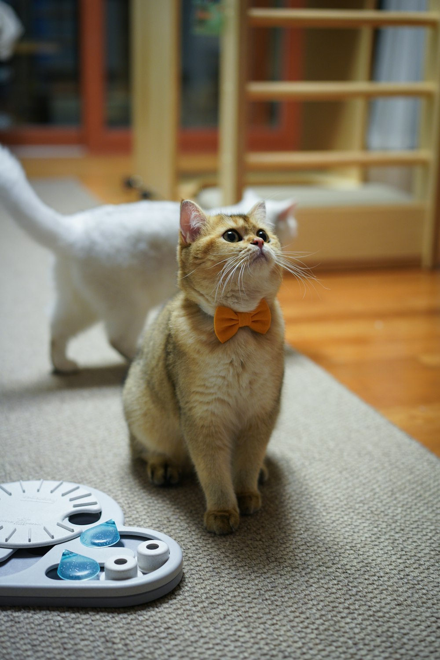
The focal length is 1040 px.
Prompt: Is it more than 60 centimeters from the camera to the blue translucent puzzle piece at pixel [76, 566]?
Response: yes

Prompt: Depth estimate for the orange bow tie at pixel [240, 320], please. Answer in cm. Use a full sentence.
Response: The camera is separated from the orange bow tie at pixel [240, 320] by 115.2 centimeters.

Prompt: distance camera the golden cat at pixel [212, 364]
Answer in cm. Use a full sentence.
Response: The z-distance from the camera to the golden cat at pixel [212, 364] is 114.5 centimeters.

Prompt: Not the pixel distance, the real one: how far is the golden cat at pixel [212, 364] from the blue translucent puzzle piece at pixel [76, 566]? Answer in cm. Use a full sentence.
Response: A straight line from the golden cat at pixel [212, 364] to the blue translucent puzzle piece at pixel [76, 566] would be 26.1 centimeters long.

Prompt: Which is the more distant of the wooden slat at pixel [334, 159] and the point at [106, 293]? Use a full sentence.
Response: Of the wooden slat at pixel [334, 159] and the point at [106, 293], the one with the larger depth is the wooden slat at pixel [334, 159].

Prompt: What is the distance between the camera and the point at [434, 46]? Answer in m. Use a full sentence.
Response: Seen from the camera, the point at [434, 46] lies at a depth of 2.248 meters.

